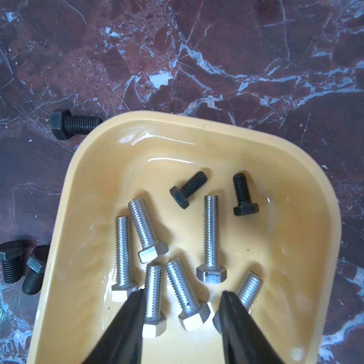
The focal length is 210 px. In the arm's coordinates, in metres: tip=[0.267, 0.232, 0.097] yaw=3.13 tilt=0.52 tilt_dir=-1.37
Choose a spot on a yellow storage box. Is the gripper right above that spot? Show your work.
Yellow storage box: at (306, 252)
Going straight down, the gripper lands at: (194, 249)
Gap right in the image ≈ 0.073 m
Gap up in the image ≈ 0.012 m
Image right, in the arm's axes = (cos(yaw), sin(yaw)) = (cos(3.13), sin(3.13)) = (-1.000, 0.012)
Image up, in the arm's axes = (-sin(yaw), cos(yaw)) = (-0.012, -1.000)
Move = gap right × image right + gap up × image up = 0.073 × (-1.000, 0.012) + 0.012 × (-0.012, -1.000) = (-0.073, -0.011) m
Goal = tip + move = (0.267, 0.232) + (-0.073, -0.011) = (0.194, 0.221) m
Distance to move = √((-0.073)² + (-0.011)²) = 0.074 m
Lined up (within 0.02 m)? 0.074 ≥ 0.02, so no
